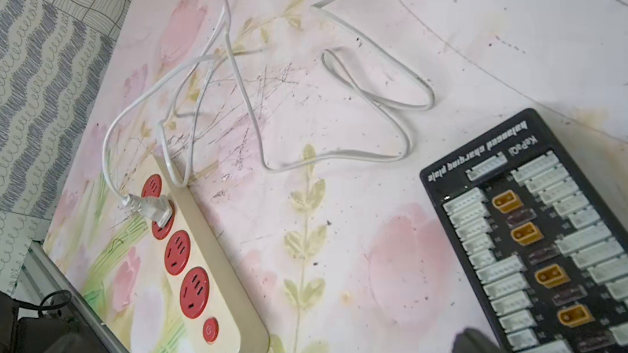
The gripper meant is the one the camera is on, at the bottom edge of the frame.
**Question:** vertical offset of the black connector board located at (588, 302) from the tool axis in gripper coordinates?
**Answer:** down by 1.9 inches

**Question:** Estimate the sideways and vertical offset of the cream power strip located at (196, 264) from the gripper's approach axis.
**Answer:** left by 2.4 inches, then down by 6.2 inches

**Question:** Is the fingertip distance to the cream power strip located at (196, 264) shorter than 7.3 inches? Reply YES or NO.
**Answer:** NO

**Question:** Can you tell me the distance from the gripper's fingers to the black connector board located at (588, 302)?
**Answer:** 6.1 inches

